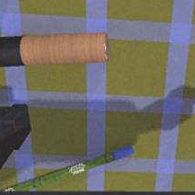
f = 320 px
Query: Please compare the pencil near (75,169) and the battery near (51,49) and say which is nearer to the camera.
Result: The battery.
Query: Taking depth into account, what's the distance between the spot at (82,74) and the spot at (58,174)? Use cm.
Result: 8 centimetres.
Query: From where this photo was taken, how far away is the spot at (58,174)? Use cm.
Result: 25 centimetres.
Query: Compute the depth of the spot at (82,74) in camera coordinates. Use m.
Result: 0.21 metres.
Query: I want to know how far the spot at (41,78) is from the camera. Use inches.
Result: 9 inches.
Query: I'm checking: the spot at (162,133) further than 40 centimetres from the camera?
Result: No.
